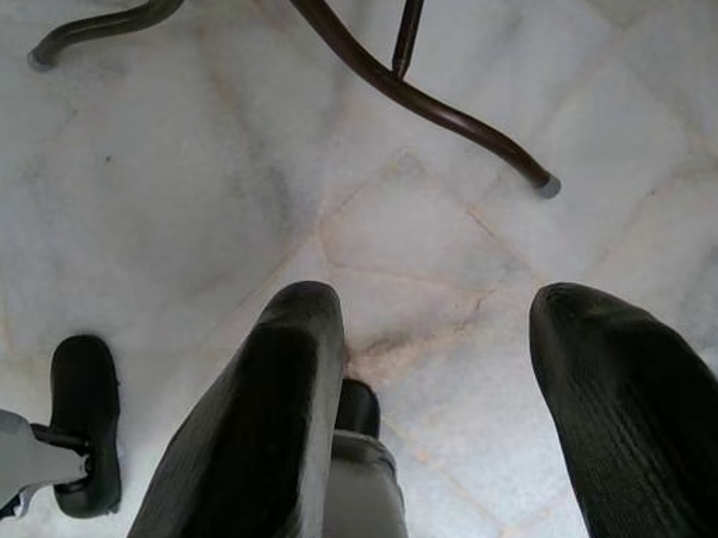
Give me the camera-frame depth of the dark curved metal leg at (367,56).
About 51.3 cm
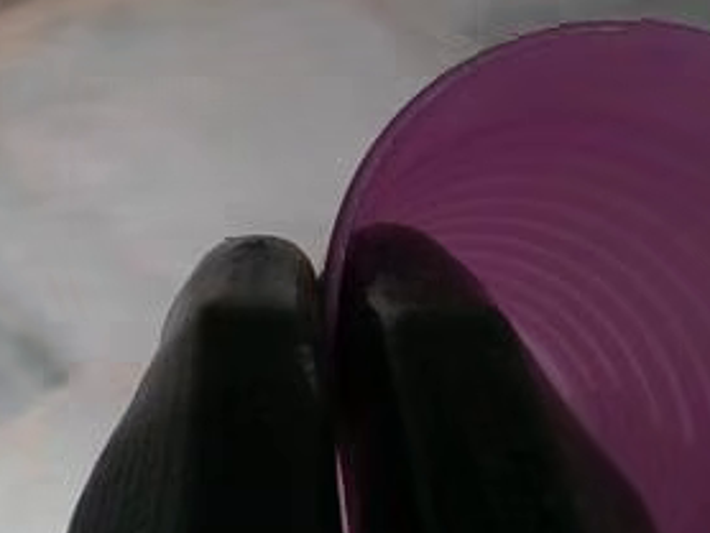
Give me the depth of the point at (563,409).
About 7.1 cm
